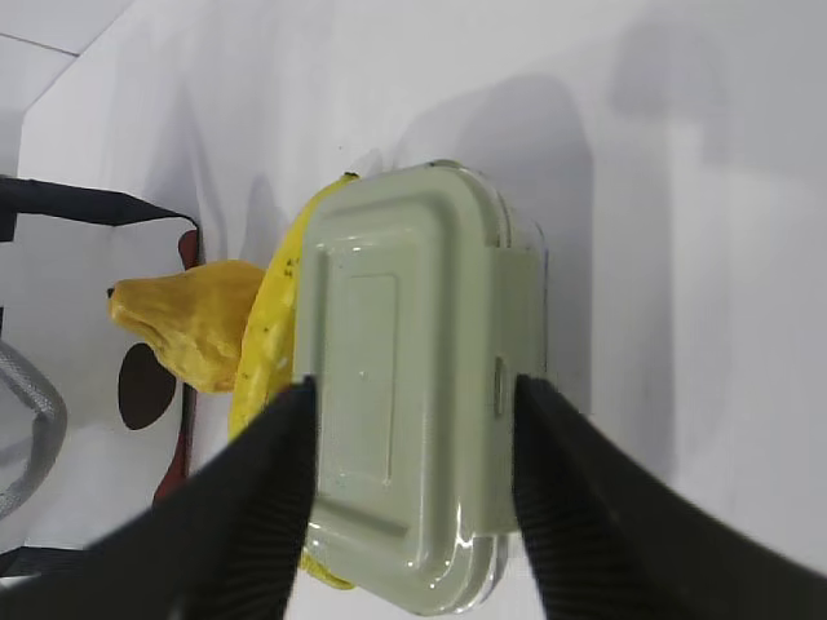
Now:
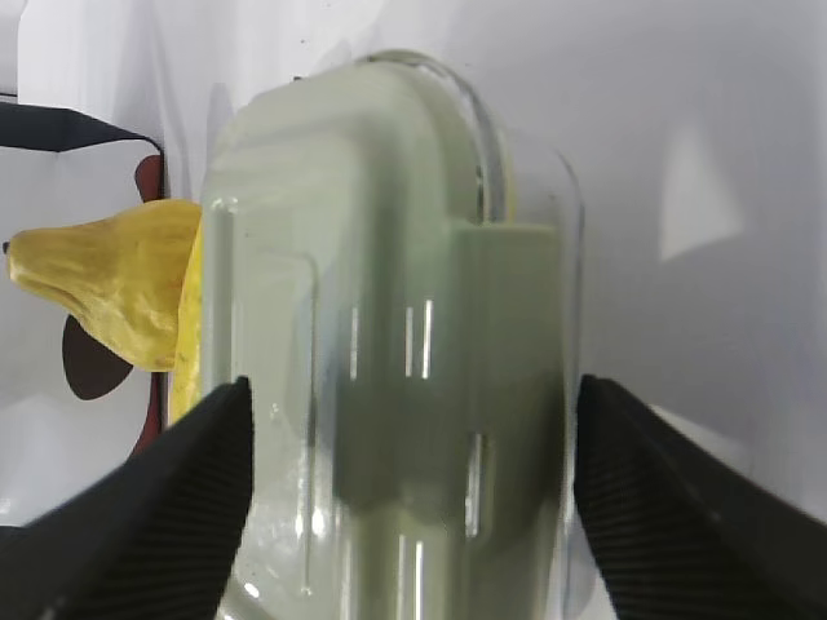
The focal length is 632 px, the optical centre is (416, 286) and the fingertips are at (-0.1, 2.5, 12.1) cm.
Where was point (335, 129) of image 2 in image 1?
[413, 202]
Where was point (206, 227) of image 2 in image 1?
[306, 265]
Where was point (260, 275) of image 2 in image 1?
[352, 290]
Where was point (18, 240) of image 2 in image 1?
[122, 286]
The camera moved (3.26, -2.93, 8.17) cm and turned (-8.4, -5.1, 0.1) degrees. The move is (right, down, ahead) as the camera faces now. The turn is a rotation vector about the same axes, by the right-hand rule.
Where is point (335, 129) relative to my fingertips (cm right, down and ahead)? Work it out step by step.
Same point in image 1: (413, 202)
Lens distortion: small
Without the rotation = (413, 202) rotated by (8.4, 5.1, -0.1) degrees = (470, 105)
Shift in x = 470 - 335 = 135 px
Pixels from centre = 470 - 416 = 54 px
Depth = (focal length * move right - pixels from centre * move ahead) / shift = (632 * 3.26 - 54 * 8.17) / 135 = (2060.32 - 441.18) / 135 = 1619.14 / 135 = 12.0 cm
Right of the camera = (x - centre x) * depth / focal length = (335 - 416) * 12.0 / 632 = -1.5 cm
Down from the camera = (y - centre y) * depth / focal length = (129 - 286) * 12.0 / 632 = -3.0 cm
Offset = (right, down, depth) - fingertips = (-1.5, -3.0, 12.0) - (-0.1, 2.5, 12.1) = (-1.4, -5.5, -0.1) cm
If I closed now, would that point be between the fingertips? no
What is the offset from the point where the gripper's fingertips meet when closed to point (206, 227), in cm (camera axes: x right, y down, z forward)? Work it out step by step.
Same point in image 1: (306, 265)
Lens distortion: small
Without the rotation = (306, 265) rotated by (8.4, 5.1, -0.1) degrees = (362, 172)
Shift in x = 362 - 206 = 156 px
Pixels from centre = 362 - 416 = -54 px
Depth = (focal length * move right - pixels from centre * move ahead) / shift = (632 * 3.26 - (-54) * 8.17) / 156 = (2060.32 - (-441.18)) / 156 = 2501.5 / 156 = 16.0 cm
Right of the camera = (x - centre x) * depth / focal length = (206 - 416) * 16.0 / 632 = -5.3 cm
Down from the camera = (y - centre y) * depth / focal length = (227 - 286) * 16.0 / 632 = -1.5 cm
Offset = (right, down, depth) - fingertips = (-5.3, -1.5, 16.0) - (-0.1, 2.5, 12.1) = (-5.2, -4.0, 3.9) cm
If I closed now, would that point be between the fingertips? no
